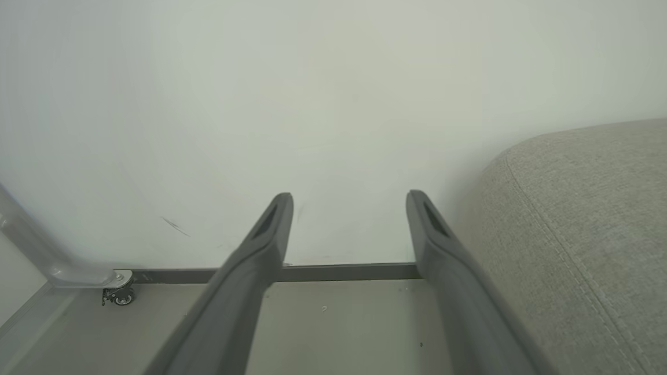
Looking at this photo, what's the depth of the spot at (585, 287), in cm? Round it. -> 17 cm
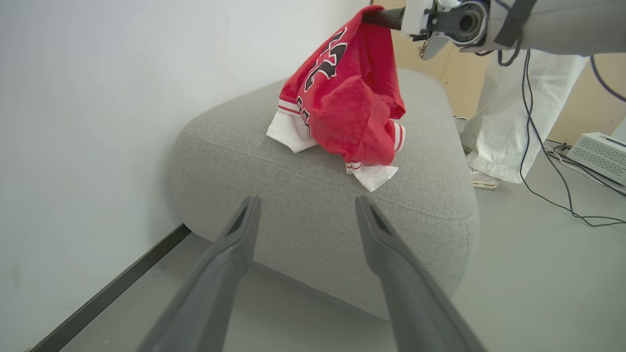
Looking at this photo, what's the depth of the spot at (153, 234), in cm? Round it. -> 53 cm
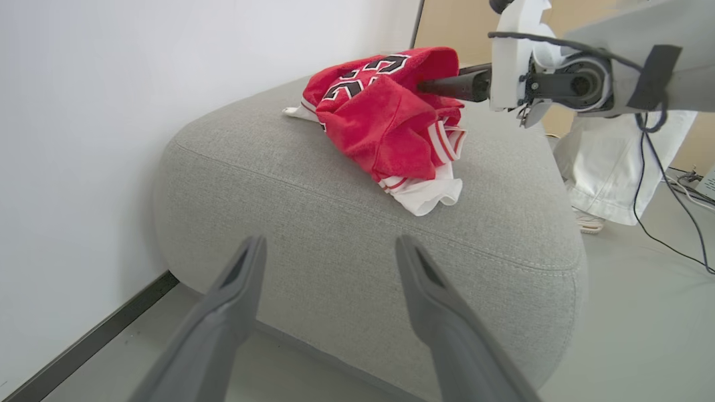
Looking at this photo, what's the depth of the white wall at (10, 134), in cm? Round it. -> 29 cm
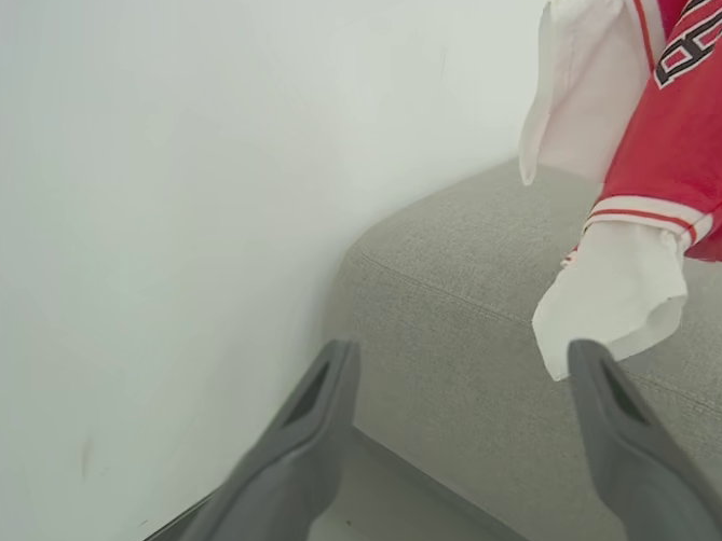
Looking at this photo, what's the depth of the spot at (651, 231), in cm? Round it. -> 24 cm
